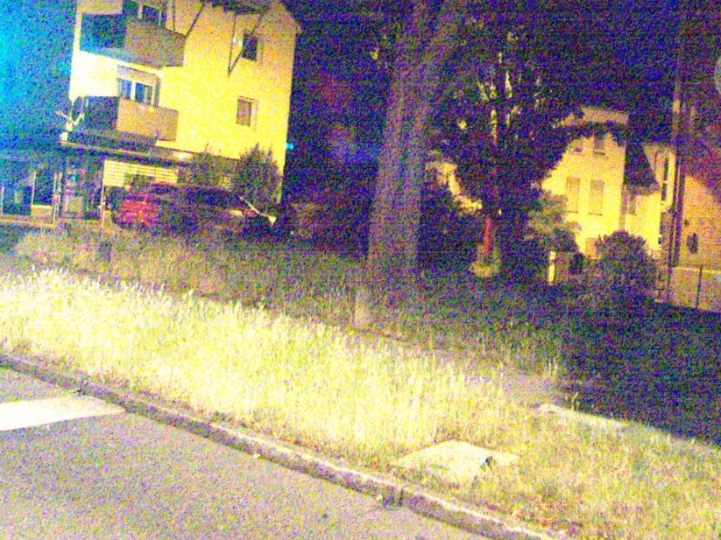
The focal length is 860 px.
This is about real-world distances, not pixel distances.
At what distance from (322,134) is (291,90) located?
101 ft

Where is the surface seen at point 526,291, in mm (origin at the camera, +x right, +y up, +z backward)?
(3380, -410, -17203)

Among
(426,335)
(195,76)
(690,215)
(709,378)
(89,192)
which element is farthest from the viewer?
(195,76)

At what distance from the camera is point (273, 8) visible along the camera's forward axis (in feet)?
122

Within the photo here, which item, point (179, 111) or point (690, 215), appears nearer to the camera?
point (690, 215)

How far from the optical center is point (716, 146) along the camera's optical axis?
20370 mm

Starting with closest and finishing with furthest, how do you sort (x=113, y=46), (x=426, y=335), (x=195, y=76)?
(x=426, y=335) < (x=113, y=46) < (x=195, y=76)

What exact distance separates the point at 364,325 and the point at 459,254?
11.9 m

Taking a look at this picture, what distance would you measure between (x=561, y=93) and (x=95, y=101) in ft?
54.8

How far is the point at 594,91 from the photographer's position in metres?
21.1

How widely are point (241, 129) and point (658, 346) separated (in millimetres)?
28387

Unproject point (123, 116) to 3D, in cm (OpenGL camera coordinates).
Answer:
(-793, 504, -3018)

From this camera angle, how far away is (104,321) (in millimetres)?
7832

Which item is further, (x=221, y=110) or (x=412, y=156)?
(x=221, y=110)

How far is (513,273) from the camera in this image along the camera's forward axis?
17930 mm

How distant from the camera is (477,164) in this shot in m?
21.7

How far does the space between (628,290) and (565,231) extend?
23.6 metres

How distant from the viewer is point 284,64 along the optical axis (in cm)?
3808

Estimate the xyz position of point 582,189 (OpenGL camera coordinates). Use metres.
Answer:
(10.77, 3.74, -40.75)

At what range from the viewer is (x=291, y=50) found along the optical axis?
38.3 meters

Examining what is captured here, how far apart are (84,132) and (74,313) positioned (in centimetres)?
2443

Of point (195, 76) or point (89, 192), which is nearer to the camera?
point (89, 192)

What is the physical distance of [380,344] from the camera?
910cm
